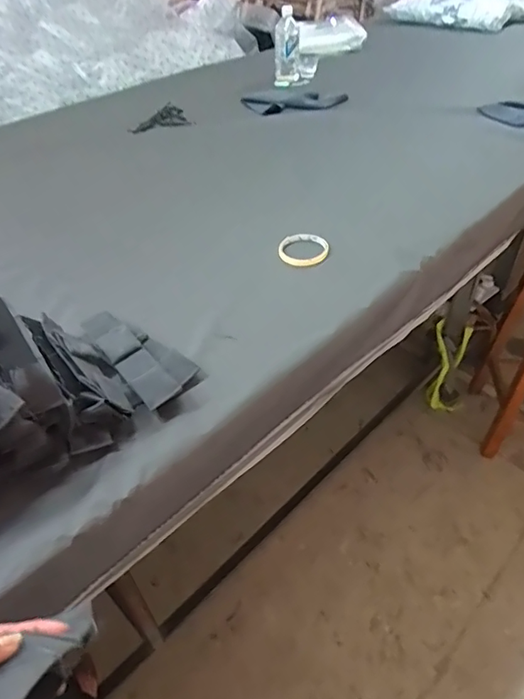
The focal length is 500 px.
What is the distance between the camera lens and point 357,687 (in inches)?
44.33

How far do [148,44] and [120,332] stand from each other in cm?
148.6

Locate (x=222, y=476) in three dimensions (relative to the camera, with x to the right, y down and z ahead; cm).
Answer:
(-5.3, 17.1, 67.8)

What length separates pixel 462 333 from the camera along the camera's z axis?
1562 millimetres

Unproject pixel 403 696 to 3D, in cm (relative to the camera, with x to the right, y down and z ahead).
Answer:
(32.1, 78.8, 113.9)

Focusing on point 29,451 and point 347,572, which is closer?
point 29,451

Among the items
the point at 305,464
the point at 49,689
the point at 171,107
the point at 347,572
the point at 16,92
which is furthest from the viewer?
the point at 16,92

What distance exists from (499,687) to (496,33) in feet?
7.775

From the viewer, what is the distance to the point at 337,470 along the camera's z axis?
1598 mm

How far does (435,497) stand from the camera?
1.475m

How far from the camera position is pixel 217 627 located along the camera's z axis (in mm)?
1220

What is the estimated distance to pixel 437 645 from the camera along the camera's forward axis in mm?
1207

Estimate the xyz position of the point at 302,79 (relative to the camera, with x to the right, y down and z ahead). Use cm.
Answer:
(13.6, -90.6, 168.3)

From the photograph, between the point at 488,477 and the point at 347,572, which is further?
the point at 488,477

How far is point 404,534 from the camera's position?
1.381 m

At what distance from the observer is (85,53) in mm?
1675

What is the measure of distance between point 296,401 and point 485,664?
853mm

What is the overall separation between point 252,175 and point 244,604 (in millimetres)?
1214

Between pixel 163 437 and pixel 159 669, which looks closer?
pixel 163 437

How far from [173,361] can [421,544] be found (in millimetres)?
1023

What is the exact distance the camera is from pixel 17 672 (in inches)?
12.77

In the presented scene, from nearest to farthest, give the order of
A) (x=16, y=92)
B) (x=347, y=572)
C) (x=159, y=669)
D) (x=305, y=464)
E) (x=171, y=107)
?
(x=159, y=669) < (x=347, y=572) < (x=171, y=107) < (x=305, y=464) < (x=16, y=92)

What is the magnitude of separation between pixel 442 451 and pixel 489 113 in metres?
0.983
